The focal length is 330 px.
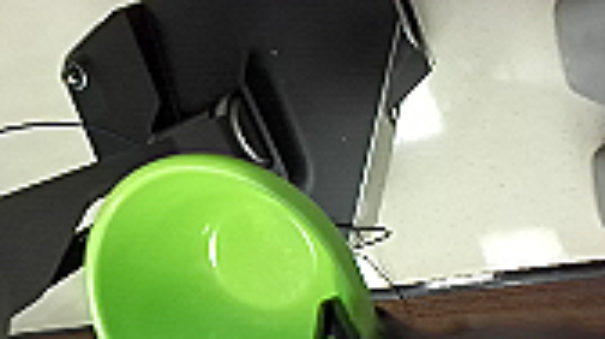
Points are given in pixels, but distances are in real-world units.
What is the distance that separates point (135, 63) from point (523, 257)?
0.914 m

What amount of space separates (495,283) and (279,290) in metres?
0.802

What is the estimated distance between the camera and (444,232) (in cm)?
79.0

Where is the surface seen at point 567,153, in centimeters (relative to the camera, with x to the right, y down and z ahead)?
(54.2, -3.3, 66.3)

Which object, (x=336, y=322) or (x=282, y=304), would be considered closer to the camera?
(x=336, y=322)

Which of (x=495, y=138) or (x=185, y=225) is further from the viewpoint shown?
(x=495, y=138)

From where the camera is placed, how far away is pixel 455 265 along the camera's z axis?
2.632ft

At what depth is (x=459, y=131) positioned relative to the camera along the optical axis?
28.31 inches

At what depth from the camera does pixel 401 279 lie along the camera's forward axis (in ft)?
2.830

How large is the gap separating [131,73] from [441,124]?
64.0 centimetres

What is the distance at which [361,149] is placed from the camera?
45.6 cm

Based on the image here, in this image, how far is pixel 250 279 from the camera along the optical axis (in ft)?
0.583

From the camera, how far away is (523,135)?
68.1 cm

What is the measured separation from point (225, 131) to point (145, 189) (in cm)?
32.2

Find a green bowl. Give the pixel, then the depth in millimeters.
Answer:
[228,257], 180 millimeters

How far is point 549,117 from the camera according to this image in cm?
65.7

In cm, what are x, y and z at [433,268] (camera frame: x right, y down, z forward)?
(33.4, 25.1, 82.3)

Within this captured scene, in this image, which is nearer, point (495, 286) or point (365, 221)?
point (365, 221)
